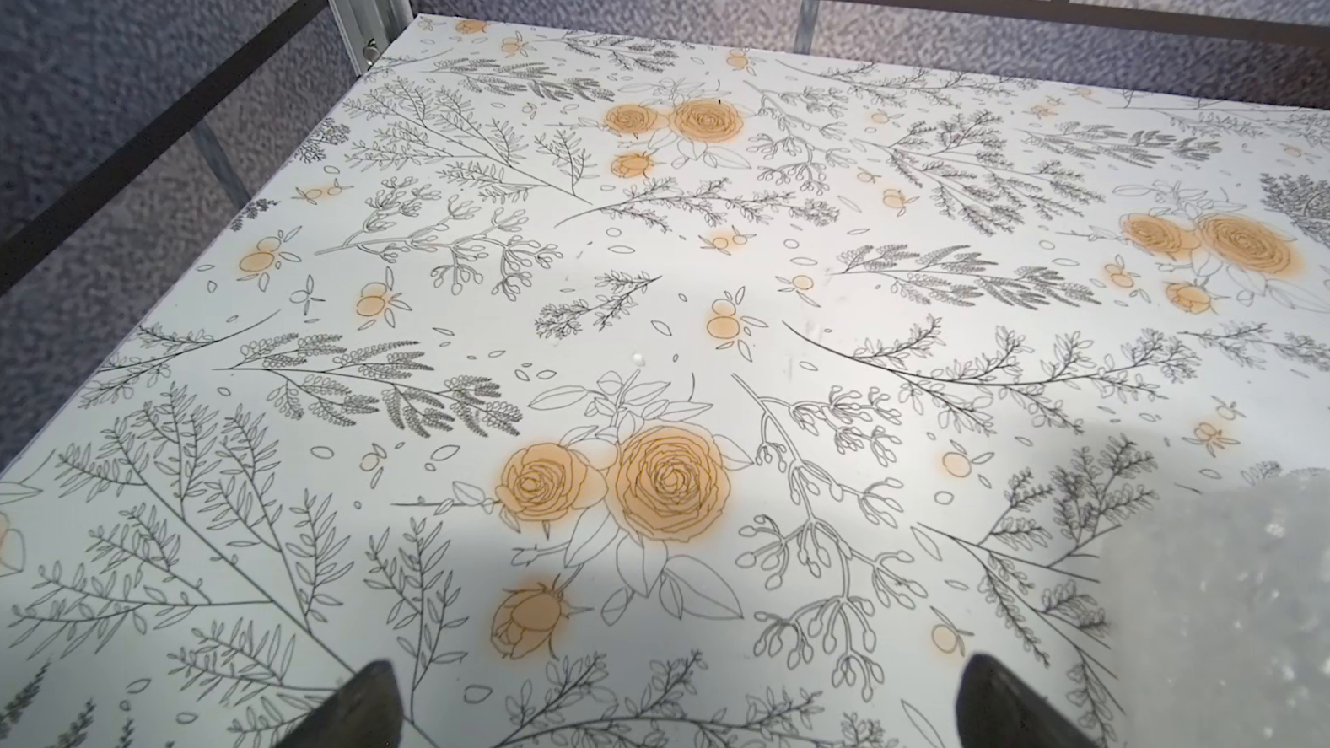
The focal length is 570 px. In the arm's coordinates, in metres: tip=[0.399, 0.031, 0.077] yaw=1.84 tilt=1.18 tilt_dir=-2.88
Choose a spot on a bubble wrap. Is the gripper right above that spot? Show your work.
Bubble wrap: at (1290, 589)
Going straight down, the gripper lands at: (665, 747)
Error right in the image ≈ 0.121 m
Error up in the image ≈ 0.016 m
Image right, in the arm's axes = (cos(yaw), sin(yaw)) = (cos(1.84), sin(1.84)) = (-0.266, 0.964)
Image up, in the arm's axes = (-sin(yaw), cos(yaw)) = (-0.964, -0.266)
Move = error right × image right + error up × image up = 0.121 × (-0.266, 0.964) + 0.016 × (-0.964, -0.266) = (-0.048, 0.112) m
Goal = tip + move = (0.399, 0.031) + (-0.048, 0.112) = (0.351, 0.143) m
Length of the move = √((-0.048)² + 0.112²) = 0.122 m
Lined up (within 0.02 m)? 0.122 ≥ 0.02, so no
